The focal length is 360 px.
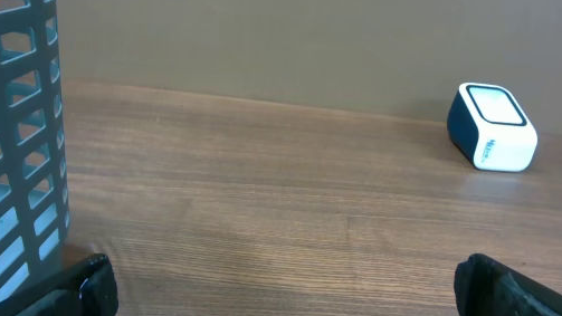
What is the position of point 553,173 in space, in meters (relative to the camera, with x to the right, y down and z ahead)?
(0.398, 0.023, 0.513)

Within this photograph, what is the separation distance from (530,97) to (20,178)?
714 mm

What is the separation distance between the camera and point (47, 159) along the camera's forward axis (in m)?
0.228

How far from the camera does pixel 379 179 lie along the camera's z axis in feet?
1.488

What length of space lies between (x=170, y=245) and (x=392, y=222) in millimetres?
225

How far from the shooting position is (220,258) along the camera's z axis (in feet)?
1.056

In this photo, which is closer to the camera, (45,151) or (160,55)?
(45,151)

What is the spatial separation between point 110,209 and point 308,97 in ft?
1.222

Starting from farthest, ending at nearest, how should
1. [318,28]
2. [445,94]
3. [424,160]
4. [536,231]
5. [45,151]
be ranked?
[445,94] > [318,28] > [424,160] > [536,231] > [45,151]

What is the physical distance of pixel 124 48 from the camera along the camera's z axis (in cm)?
58.6

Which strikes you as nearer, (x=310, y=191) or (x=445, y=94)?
(x=310, y=191)

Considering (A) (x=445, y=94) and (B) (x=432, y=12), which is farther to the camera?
(A) (x=445, y=94)

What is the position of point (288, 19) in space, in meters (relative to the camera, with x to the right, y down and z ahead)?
(0.012, -0.215, 0.554)

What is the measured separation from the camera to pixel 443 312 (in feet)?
0.972

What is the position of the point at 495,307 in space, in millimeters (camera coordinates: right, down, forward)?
(49, 34, 82)

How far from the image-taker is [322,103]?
625 mm

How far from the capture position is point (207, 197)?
39.0 centimetres

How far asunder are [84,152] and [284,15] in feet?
1.115

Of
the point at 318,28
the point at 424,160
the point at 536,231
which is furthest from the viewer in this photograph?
the point at 318,28

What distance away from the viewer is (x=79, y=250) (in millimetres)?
313

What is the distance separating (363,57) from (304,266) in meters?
0.383

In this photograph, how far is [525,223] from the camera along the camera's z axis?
406 mm

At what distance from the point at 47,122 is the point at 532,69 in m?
0.678
